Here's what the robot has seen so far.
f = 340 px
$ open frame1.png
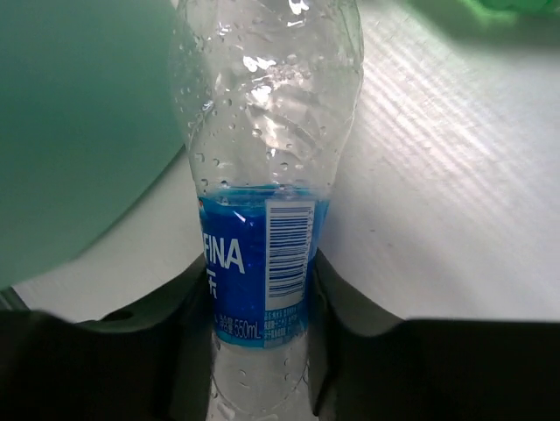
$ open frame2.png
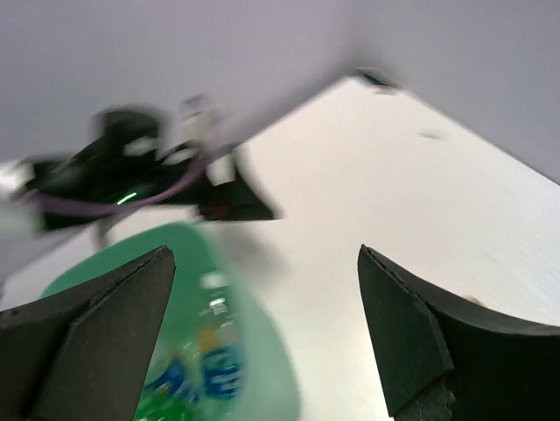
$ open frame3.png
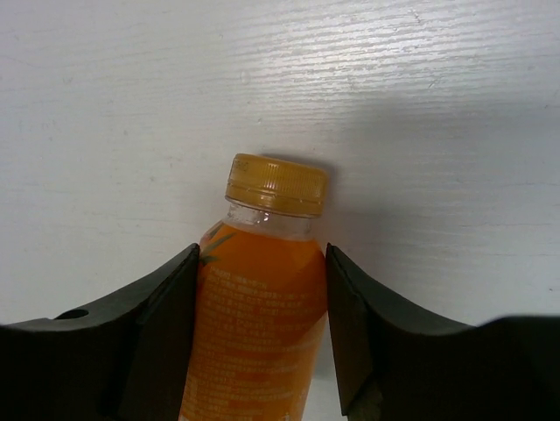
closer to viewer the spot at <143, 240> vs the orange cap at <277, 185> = the orange cap at <277, 185>
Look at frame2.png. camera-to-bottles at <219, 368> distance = 16.4 inches
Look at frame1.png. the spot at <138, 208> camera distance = 7.5 inches
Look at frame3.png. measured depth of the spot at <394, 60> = 5.3 inches
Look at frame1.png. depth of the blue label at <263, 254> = 3.9 inches
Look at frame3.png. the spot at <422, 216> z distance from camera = 5.9 inches
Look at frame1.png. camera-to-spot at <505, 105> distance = 5.5 inches
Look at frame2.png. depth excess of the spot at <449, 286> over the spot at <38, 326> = 16.6 inches
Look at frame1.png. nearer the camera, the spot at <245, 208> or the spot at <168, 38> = the spot at <245, 208>
